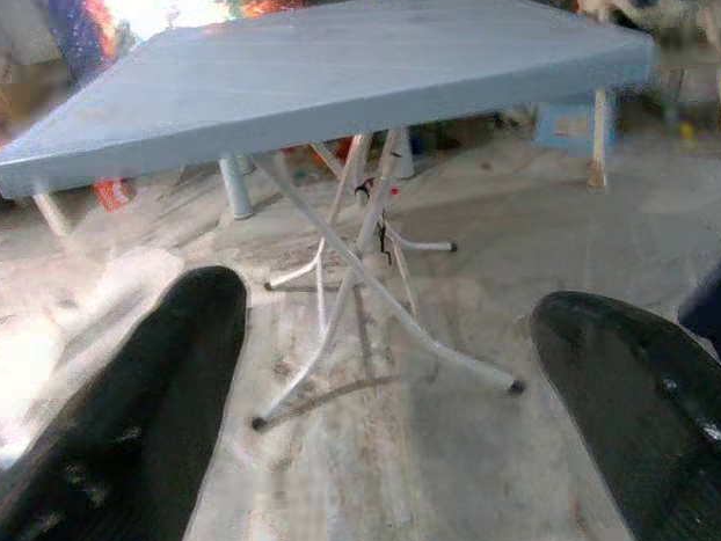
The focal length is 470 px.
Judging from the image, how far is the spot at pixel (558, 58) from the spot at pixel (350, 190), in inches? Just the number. 25.6
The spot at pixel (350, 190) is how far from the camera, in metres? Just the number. 1.124
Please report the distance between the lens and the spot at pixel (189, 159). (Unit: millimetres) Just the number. 547
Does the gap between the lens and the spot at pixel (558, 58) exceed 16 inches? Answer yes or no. Yes
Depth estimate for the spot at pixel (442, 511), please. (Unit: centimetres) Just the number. 85.3
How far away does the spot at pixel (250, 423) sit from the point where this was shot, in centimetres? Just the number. 104.0
